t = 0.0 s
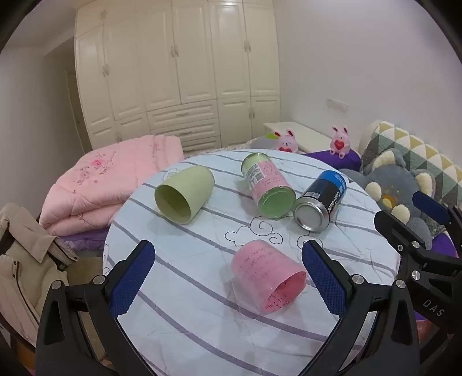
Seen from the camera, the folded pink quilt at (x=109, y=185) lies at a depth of 74.5 cm.
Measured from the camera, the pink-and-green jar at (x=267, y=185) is 27.1 cm away.
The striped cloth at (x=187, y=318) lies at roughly 16.1 cm from the camera.
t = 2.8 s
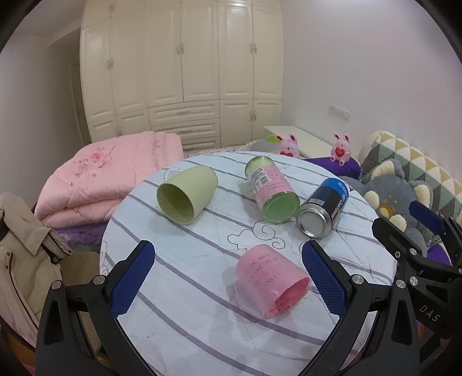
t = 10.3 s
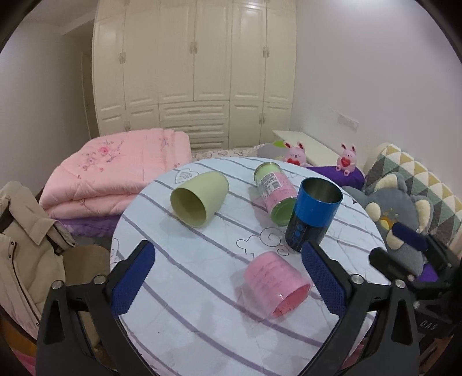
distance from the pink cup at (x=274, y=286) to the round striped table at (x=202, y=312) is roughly 9.5 cm
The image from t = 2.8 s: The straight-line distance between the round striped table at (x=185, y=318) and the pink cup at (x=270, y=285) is 10.4 cm.
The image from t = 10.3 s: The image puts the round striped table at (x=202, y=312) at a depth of 18.1 cm.
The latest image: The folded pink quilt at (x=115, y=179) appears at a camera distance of 73.6 cm.
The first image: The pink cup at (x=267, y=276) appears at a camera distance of 15.2 cm.
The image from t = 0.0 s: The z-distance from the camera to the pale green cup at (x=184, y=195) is 26.4 cm.
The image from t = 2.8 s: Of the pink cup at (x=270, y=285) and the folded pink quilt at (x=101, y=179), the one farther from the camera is the folded pink quilt.
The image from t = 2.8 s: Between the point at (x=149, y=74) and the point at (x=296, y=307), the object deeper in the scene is the point at (x=149, y=74).
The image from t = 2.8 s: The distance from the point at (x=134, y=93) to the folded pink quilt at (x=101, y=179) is 135.5 cm.
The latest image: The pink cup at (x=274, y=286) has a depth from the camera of 16.6 cm.
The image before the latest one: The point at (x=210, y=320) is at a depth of 16.0 cm.
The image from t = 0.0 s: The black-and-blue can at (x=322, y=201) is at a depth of 23.0 cm.
